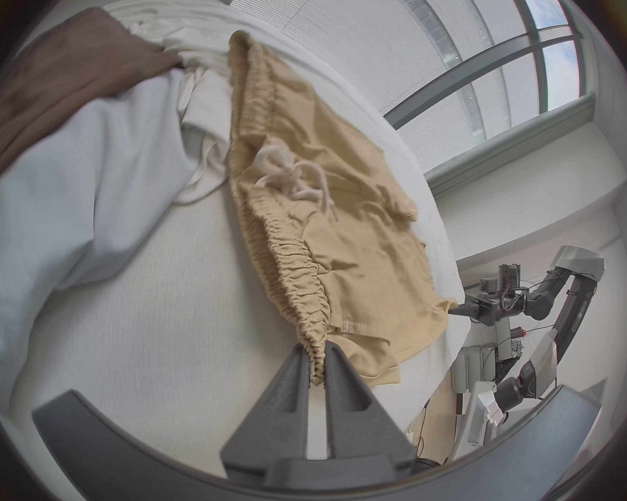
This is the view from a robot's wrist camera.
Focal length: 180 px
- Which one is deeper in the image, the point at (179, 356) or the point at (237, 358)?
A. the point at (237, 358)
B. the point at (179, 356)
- A.
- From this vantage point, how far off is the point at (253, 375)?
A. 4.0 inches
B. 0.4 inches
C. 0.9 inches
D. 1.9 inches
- A.
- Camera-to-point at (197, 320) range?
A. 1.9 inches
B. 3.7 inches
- B.
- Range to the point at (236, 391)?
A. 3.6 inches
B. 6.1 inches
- A.
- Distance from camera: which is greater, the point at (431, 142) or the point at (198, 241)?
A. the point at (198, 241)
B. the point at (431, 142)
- B.
